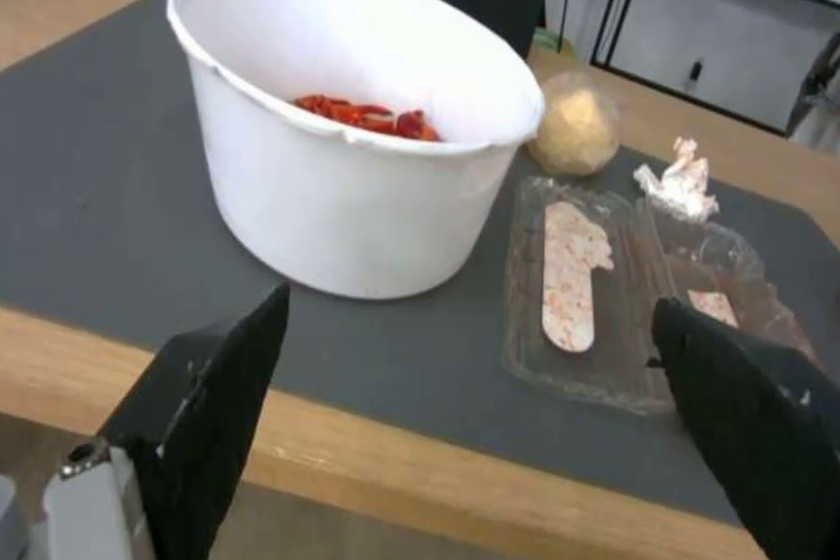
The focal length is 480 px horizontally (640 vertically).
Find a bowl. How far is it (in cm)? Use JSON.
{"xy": [345, 169], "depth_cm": 22.8}
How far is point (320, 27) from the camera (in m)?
0.38
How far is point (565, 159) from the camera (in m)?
0.45
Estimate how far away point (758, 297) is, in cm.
35.8
